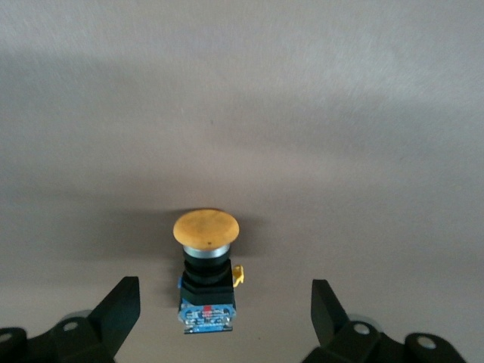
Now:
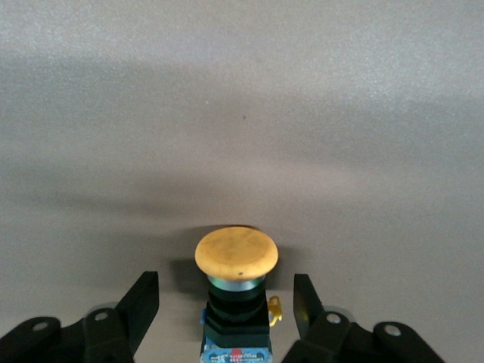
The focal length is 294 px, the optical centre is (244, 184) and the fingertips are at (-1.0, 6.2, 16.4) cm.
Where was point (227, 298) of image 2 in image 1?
[199, 264]
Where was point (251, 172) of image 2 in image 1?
[218, 166]
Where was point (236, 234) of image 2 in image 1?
[206, 214]
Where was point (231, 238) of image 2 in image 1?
[202, 218]
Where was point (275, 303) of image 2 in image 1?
[238, 270]
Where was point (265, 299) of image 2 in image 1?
[229, 266]
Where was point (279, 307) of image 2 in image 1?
[241, 272]
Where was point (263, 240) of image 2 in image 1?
[227, 218]
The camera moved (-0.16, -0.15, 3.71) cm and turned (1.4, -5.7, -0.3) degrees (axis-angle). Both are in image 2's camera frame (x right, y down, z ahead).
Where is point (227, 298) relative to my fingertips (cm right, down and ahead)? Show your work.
Same point in image 1: (199, 264)
Lens distortion: small
Without the rotation = (199, 264) rotated by (-1.4, 5.7, 0.3) degrees = (228, 271)
Parallax in y = 271 − 298 = -27 px
Pixels from centre = 271 − 184 = 87 px
Depth = (focal length × move down − pixels from centre × move ahead) ÷ parallax = (294 × (-0.15) − 87 × 3.71) ÷ (-27) = (-44.1 − 322.77) ÷ (-27) = -366.87 ÷ (-27) = 13.6 cm
Right of the camera = (x − centre x) × depth ÷ focal length = (227 − 244) × 13.6 ÷ 294 = -0.8 cm
Down from the camera = (y − centre y) × depth ÷ focal length = (298 − 184) × 13.6 ÷ 294 = 5.3 cm
Offset = (right, down, depth) − fingertips = (-0.8, 5.3, 13.6) − (-1.0, 6.2, 16.4) = (0.2, -0.9, -2.8) cm
Between the fingers? maybe
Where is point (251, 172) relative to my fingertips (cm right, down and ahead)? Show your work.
Same point in image 1: (218, 166)
Lens distortion: small
Without the rotation = (218, 166) rotated by (-1.4, 5.7, 0.3) degrees = (247, 173)
Parallax in x = 247 − 251 = -4 px, too small to triangulate
Estimated depth ≈ 14.6 cm
Right of the camera = (x − centre x) × depth ÷ focal length = (251 − 244) × 14.6 ÷ 294 = 0.3 cm
Down from the camera = (y − centre y) × depth ÷ focal length = (172 − 184) × 14.6 ÷ 294 = -0.6 cm
Offset = (right, down, depth) − fingertips = (0.3, -0.6, 14.6) − (-1.0, 6.2, 16.4) = (1.3, -6.8, -1.8) cm
Between the fingers? no
